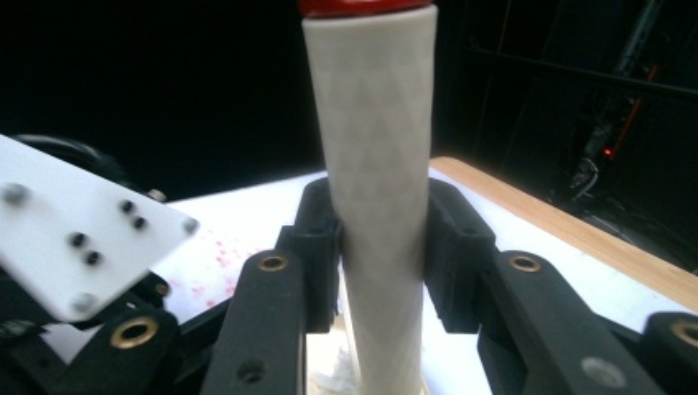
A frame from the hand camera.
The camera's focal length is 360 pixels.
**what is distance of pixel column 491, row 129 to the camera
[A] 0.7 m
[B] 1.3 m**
[B] 1.3 m

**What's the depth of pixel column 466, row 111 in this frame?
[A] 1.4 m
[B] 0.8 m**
[A] 1.4 m

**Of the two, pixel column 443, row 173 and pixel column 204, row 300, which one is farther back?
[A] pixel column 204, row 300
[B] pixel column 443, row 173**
[B] pixel column 443, row 173

